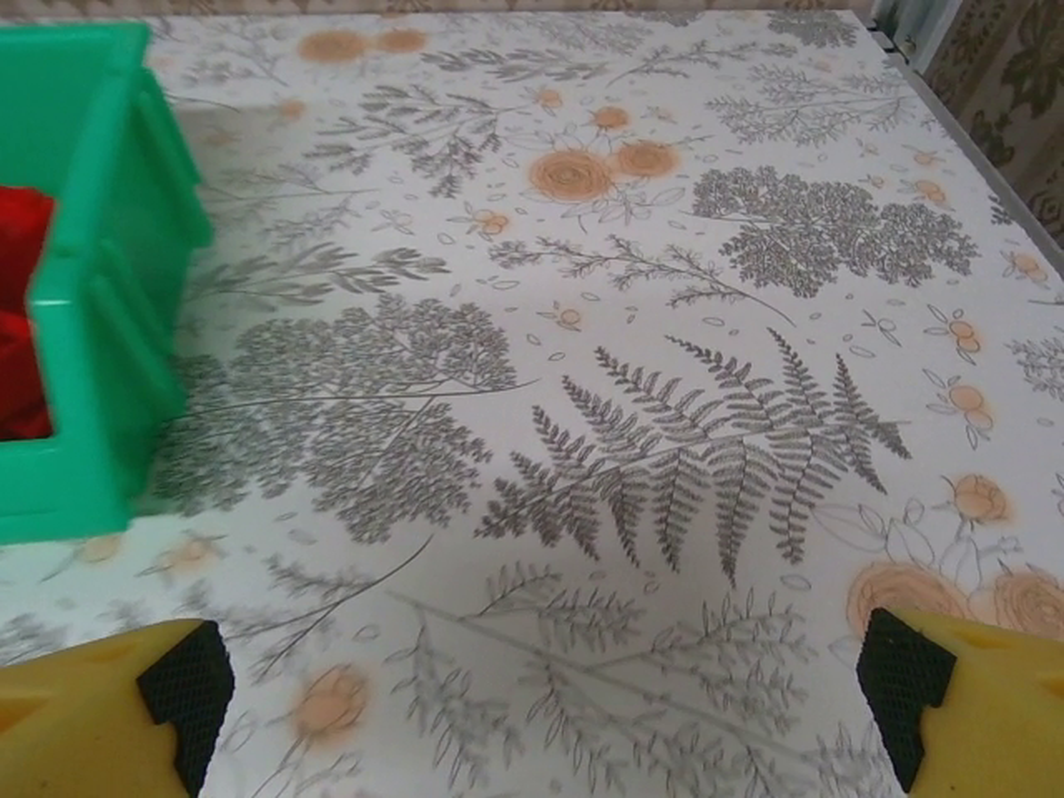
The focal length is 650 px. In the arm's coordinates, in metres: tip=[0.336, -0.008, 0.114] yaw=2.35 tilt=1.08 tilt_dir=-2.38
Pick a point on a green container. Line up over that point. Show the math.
Green container: at (90, 137)
Going straight down, the gripper lands at: (532, 756)
Offset right in the picture ~ -0.135 m
Offset up in the picture ~ 0.158 m
Picture right, in the arm's axes = (cos(yaw), sin(yaw)) = (cos(2.35), sin(2.35)) = (-0.703, 0.711)
Picture up, in the arm's axes = (-sin(yaw), cos(yaw)) = (-0.711, -0.703)
Move = offset right * picture right + offset up * picture up = -0.135 * (-0.703, 0.711) + 0.158 * (-0.711, -0.703) = (-0.017, -0.207) m
Target = tip + move = (0.336, -0.008) + (-0.017, -0.207) = (0.319, -0.215) m
Distance to move = sqrt((-0.017)**2 + (-0.207)**2) = 0.208 m
Lined up to begin with (within 0.02 m)? 0.208 >= 0.02, so no
